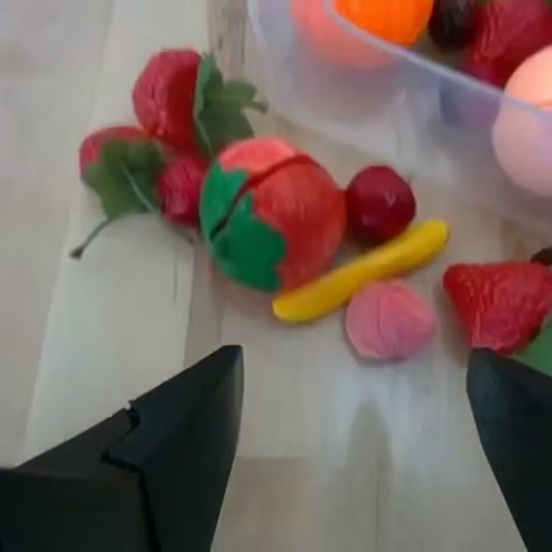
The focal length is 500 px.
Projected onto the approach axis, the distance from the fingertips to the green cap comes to 3.6 cm.
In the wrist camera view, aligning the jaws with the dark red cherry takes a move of 1.2 cm right and 2.4 cm up.
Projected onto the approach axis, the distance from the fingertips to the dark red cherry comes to 6.4 cm.
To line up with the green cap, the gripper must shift left.
